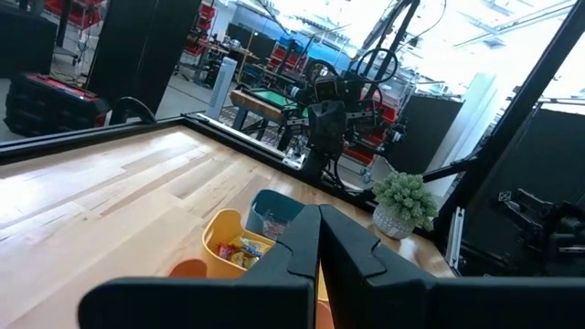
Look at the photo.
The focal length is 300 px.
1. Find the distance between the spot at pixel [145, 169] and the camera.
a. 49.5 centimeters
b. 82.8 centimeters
a
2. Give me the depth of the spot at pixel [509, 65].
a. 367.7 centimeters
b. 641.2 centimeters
a
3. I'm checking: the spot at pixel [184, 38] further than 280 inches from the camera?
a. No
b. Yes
a
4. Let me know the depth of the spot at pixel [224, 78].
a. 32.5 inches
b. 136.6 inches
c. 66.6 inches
b
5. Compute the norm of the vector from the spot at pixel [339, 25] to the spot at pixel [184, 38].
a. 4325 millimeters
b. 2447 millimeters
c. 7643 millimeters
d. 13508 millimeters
b
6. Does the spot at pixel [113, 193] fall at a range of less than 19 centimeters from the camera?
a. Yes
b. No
b
